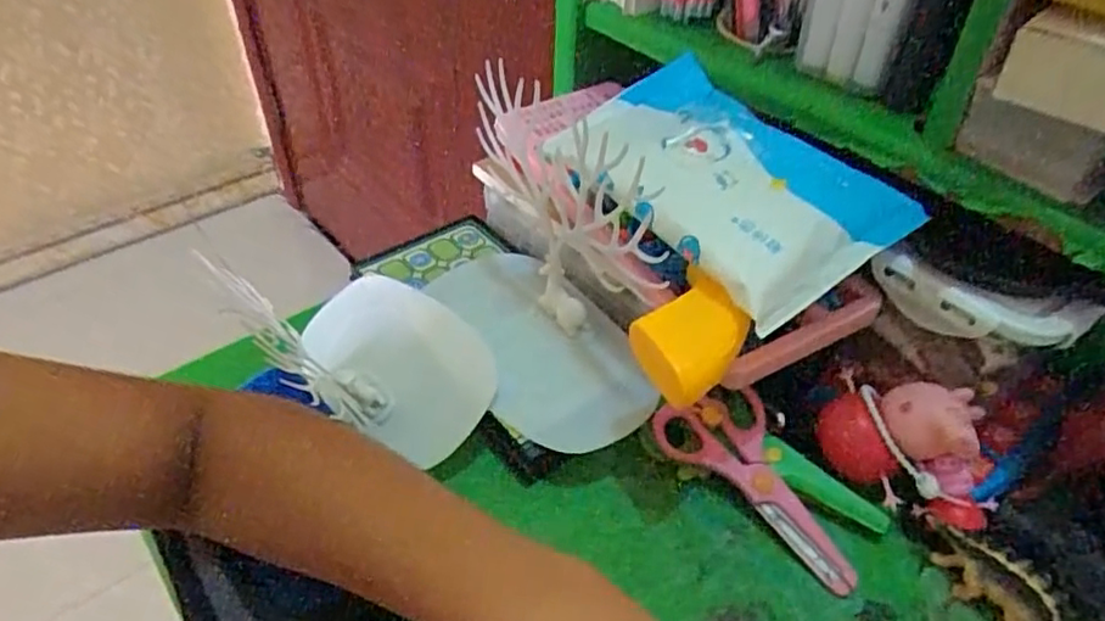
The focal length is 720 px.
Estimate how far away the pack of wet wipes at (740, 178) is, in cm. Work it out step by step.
Edges: (646, 75), (848, 277)
Physical size across the view ~ 14.6 cm
Size in pixels = sqrt((848 - 646)**2 + (277 - 75)**2) = 286 px
Depth = focal length * physical size / size in pixels = 720 * 14.6 / 286 = 36.8 cm
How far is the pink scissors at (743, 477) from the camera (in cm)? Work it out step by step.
Edges: (655, 413), (857, 579)
Physical size across the view ~ 13.5 cm
Size in pixels = sqrt((857 - 655)**2 + (579 - 413)**2) = 261 px
Depth = focal length * physical size / size in pixels = 720 * 13.5 / 261 = 37.2 cm
